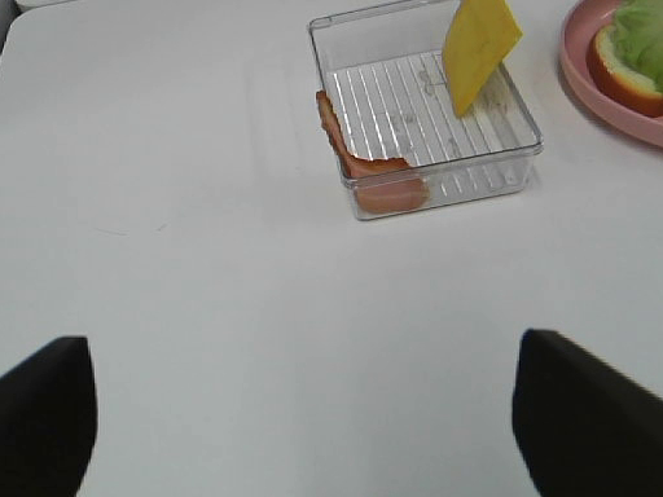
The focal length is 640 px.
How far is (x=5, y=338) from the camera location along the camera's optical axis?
424 mm

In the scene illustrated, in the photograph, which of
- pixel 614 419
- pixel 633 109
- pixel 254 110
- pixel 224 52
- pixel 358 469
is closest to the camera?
pixel 614 419

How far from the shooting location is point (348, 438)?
36.3 cm

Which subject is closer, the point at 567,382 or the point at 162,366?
the point at 567,382

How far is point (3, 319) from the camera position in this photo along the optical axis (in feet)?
1.42

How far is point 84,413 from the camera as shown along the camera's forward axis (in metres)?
0.11

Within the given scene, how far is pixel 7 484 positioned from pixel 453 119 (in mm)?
459

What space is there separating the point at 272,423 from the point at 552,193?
246 mm

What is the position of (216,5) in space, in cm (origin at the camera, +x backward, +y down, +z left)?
(-63.6, -24.7, 11.7)

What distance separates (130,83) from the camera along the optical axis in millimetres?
573

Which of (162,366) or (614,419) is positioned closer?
(614,419)

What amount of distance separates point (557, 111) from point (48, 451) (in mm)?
474

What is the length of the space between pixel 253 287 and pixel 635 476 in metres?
0.35

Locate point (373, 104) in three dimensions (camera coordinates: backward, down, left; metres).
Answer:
(-0.525, -0.120, -0.035)

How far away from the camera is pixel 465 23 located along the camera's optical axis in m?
0.51

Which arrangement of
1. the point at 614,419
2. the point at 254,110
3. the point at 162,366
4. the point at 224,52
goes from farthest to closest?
the point at 224,52
the point at 254,110
the point at 162,366
the point at 614,419

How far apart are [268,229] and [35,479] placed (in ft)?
1.20

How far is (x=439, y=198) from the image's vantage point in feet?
1.47

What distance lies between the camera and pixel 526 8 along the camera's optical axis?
579 mm

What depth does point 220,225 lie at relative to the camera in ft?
1.52

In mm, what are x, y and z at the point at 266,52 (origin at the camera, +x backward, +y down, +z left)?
(-581, -182, 61)

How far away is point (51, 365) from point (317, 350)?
300 millimetres
